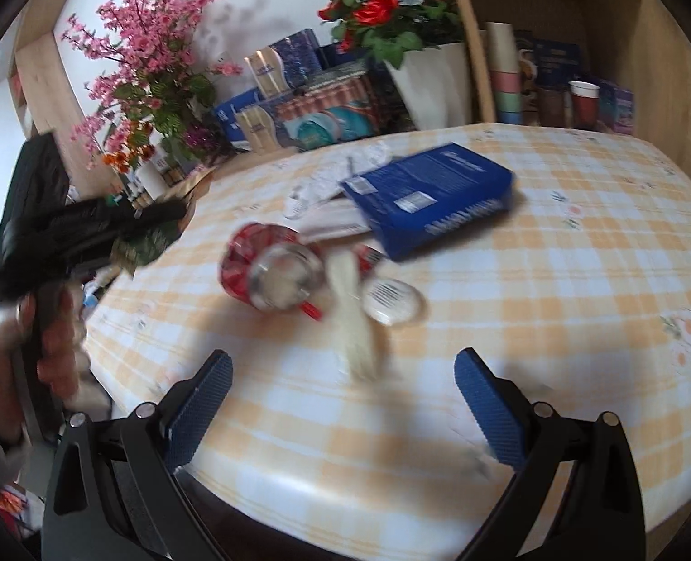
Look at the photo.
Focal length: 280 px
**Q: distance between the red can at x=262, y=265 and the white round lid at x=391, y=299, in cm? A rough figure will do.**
10

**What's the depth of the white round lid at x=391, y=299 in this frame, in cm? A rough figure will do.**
20

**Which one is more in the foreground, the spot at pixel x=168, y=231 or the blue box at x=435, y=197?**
spot at pixel x=168, y=231

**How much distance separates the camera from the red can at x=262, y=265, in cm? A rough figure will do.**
21

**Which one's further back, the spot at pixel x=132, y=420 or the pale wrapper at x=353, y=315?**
pale wrapper at x=353, y=315

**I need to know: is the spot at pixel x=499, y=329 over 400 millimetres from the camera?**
No

